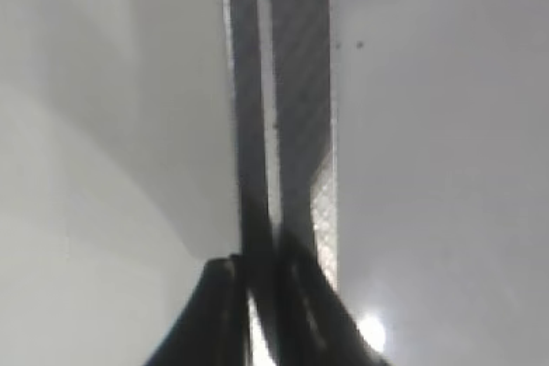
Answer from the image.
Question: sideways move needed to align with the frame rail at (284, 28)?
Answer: Probably 3 millimeters right.

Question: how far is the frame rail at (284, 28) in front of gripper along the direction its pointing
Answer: Roughly 10 millimeters ahead of the tips.

